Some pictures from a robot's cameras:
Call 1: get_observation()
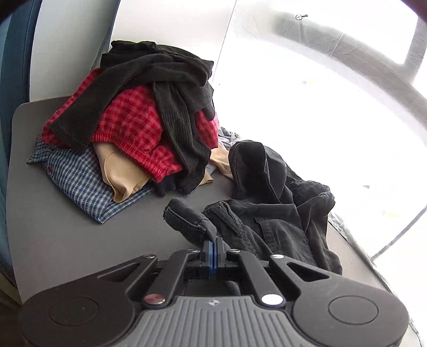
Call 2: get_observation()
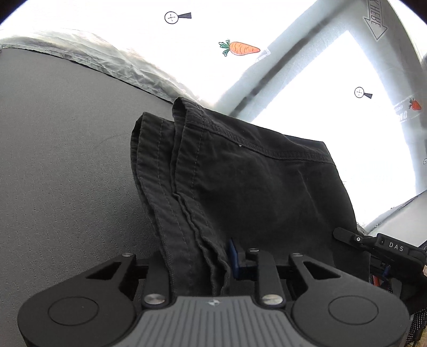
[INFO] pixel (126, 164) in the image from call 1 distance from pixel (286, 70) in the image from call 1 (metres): 0.593
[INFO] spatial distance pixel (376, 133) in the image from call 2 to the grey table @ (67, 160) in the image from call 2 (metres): 0.656
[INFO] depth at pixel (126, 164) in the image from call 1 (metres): 0.324
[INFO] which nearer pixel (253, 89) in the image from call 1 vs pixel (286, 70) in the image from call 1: pixel (286, 70) in the image from call 1
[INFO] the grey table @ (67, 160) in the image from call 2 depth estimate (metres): 0.185
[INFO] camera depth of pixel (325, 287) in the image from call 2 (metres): 0.061
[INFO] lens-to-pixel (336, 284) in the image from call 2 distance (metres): 0.061
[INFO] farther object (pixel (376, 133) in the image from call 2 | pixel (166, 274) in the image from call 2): pixel (376, 133) in the image from call 2
